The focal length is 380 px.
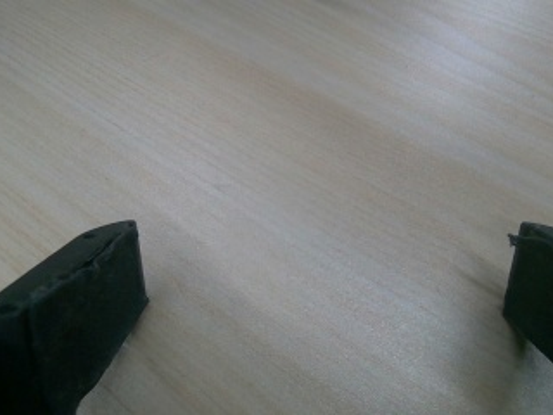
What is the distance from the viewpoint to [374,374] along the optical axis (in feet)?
0.297

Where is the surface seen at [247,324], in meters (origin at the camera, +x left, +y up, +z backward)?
(0.007, -0.030, -0.097)

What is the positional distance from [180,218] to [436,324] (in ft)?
0.248

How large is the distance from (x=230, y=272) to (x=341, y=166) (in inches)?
1.84

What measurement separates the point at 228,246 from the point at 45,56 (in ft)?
0.343

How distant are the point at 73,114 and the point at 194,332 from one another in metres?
0.085

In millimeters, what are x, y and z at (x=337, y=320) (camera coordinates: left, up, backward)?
(-16, -29, -96)

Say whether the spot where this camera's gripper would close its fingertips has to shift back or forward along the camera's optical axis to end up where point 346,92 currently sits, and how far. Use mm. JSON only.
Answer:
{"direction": "forward", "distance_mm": 19}

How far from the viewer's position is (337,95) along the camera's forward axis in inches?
5.11

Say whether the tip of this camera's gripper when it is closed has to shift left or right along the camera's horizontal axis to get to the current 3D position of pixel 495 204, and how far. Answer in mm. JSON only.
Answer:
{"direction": "right", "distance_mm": 53}

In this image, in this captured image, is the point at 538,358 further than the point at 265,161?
No

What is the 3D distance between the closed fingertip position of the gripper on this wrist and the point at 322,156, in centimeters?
2.4

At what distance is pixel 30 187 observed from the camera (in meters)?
0.116

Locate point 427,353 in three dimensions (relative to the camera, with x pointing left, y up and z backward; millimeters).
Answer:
(-38, -37, -92)

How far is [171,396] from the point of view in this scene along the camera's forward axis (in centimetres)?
9.0

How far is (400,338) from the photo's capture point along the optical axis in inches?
3.70

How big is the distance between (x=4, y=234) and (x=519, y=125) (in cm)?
16.4

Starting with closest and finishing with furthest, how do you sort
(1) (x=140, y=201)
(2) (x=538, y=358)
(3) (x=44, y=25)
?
(2) (x=538, y=358) → (1) (x=140, y=201) → (3) (x=44, y=25)

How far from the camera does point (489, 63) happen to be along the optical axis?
0.136 m

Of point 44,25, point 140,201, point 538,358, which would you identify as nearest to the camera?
point 538,358

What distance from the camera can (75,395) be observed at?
0.064 metres

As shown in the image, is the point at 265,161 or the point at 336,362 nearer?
the point at 336,362

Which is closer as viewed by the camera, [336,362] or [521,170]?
[336,362]

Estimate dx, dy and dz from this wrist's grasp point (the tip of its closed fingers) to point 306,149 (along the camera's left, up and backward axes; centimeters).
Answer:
(0.3, 2.5, -0.8)

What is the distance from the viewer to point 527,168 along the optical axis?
11.5 centimetres

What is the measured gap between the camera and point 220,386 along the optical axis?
0.297ft

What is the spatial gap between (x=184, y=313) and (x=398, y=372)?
0.056 metres
